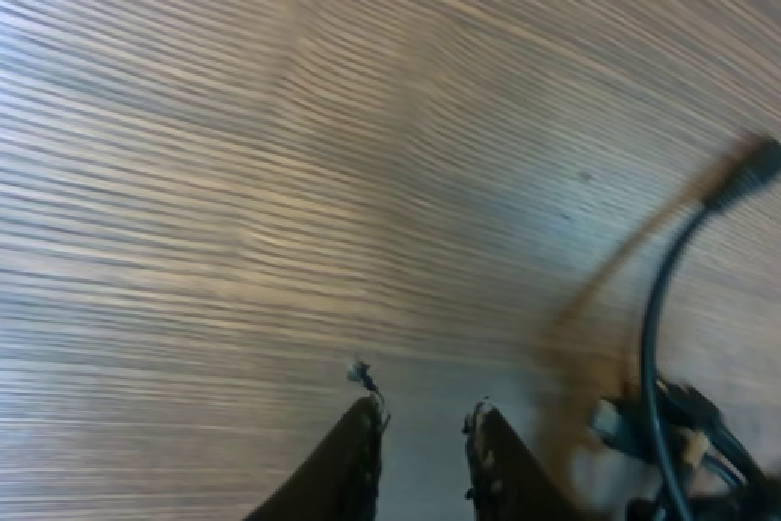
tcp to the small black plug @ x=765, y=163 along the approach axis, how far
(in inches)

About 5.0 in, forward only.

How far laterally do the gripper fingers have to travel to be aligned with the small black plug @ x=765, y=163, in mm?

My estimate is 139 mm right.

